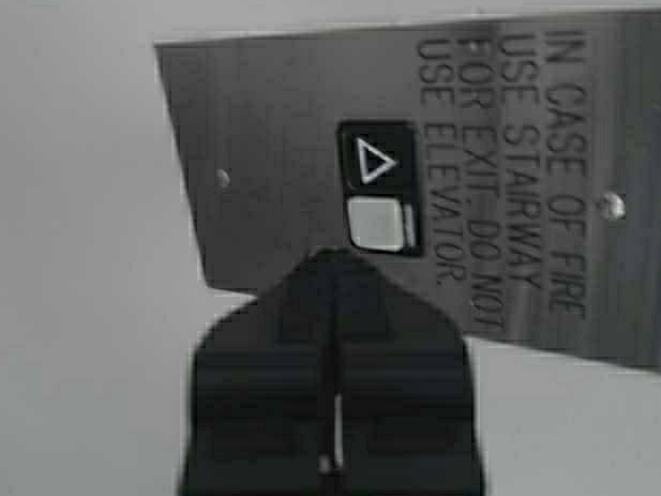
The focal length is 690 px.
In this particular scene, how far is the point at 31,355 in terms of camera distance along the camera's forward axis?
391 mm

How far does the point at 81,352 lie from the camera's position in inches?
14.34

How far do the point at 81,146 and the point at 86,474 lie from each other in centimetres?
21.4

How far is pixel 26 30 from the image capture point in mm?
289

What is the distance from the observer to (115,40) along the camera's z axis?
0.27 meters

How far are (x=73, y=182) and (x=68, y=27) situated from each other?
0.07m

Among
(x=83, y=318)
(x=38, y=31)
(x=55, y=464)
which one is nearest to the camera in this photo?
(x=38, y=31)

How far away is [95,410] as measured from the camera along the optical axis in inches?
14.95

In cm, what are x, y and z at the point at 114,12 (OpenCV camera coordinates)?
(-8.2, -9.0, 25.9)

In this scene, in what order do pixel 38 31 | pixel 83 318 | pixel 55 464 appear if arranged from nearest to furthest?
pixel 38 31
pixel 83 318
pixel 55 464

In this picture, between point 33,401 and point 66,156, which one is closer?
point 66,156

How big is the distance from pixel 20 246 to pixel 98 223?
6.3 cm

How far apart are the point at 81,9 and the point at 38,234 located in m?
0.12

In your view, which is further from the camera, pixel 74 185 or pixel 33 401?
pixel 33 401

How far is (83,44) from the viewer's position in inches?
10.81

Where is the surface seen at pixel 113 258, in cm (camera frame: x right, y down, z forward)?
(-10.2, 0.5, 32.4)

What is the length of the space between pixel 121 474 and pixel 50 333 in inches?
3.57

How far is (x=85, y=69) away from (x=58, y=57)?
0.050ft

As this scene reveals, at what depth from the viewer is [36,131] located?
311 millimetres

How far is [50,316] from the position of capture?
14.38 inches

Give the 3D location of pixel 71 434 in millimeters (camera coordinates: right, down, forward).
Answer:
(-150, 108, 404)

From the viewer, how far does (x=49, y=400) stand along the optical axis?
40.1cm
